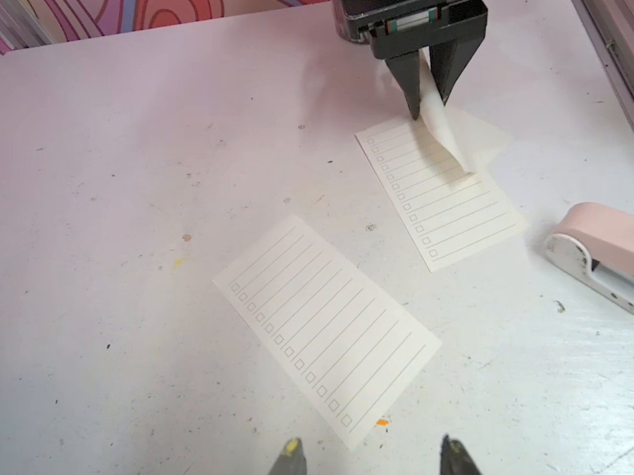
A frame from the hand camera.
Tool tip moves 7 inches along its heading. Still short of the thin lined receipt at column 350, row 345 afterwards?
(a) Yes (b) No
(b) No
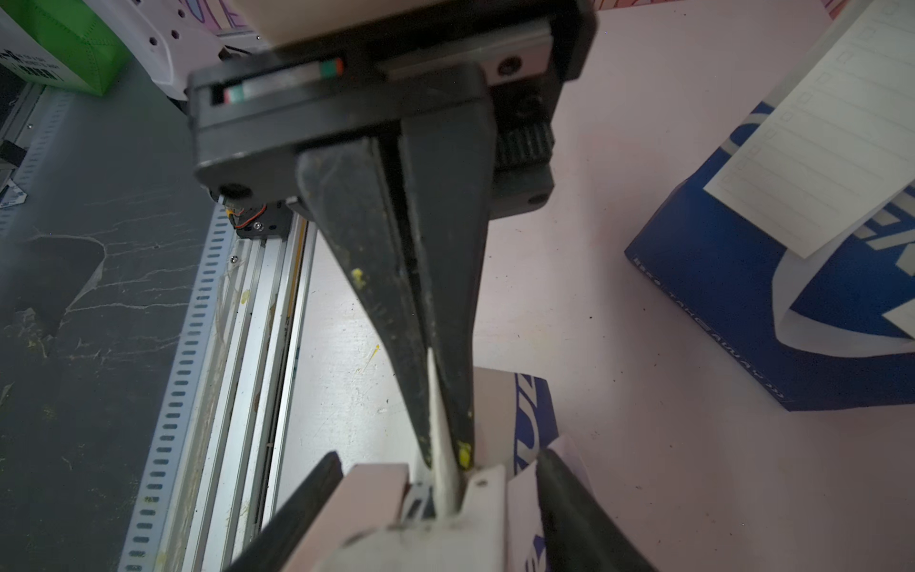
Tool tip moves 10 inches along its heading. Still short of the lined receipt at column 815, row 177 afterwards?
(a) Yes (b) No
(b) No
